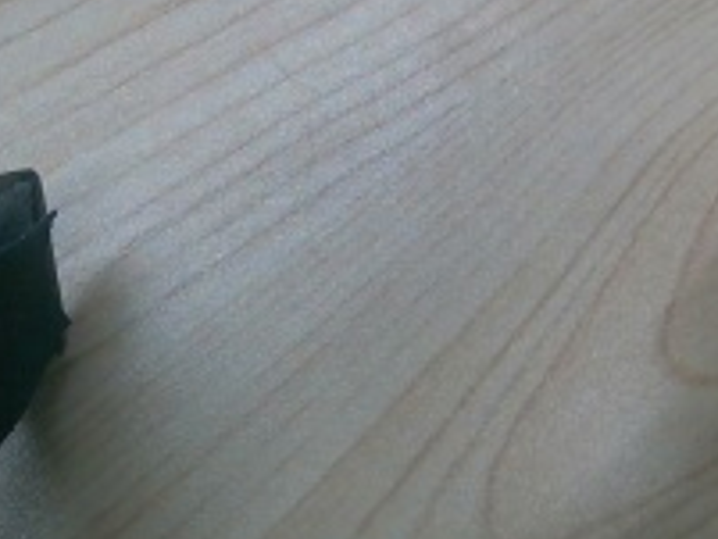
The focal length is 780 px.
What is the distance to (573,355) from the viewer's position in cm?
9.9

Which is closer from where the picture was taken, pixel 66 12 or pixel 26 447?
pixel 26 447

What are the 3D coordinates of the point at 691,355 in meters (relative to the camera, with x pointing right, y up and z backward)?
(0.043, -0.011, -0.099)

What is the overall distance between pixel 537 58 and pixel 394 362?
0.165 ft

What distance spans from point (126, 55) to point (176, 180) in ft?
0.074

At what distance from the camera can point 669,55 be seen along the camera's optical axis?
11.3cm

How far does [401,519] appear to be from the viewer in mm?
94

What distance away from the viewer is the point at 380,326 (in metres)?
0.101

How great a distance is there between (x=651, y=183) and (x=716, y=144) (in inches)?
0.47

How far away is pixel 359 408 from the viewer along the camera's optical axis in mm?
98

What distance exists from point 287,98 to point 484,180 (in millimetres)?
31

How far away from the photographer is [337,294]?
0.102 m

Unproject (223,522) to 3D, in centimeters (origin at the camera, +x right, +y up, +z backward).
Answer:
(-1.6, -3.0, -9.4)

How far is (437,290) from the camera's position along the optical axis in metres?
0.102

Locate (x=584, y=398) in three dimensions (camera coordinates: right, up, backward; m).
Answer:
(0.028, -0.016, -0.098)

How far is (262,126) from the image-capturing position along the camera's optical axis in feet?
0.362

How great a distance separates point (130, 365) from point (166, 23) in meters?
0.052

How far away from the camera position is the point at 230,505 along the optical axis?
0.310 feet

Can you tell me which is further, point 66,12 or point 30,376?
point 66,12
